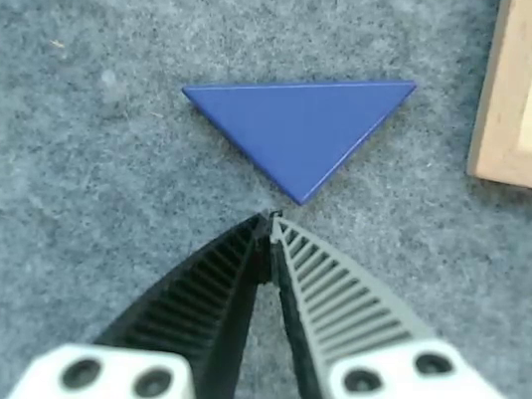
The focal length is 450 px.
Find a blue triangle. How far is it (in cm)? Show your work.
Pixel: (300, 125)
Opposite edges: (298, 83), (301, 204)
Span in pixels = √((301 − 298)² + (204 − 83)²) = 121 px
Actual span ≈ 3.1 cm
Depth = focal length × actual span ÷ span in pixels = 450 × 3.1 ÷ 121 = 11.5 cm
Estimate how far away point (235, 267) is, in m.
0.105
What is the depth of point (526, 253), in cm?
12.3
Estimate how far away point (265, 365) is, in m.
0.124
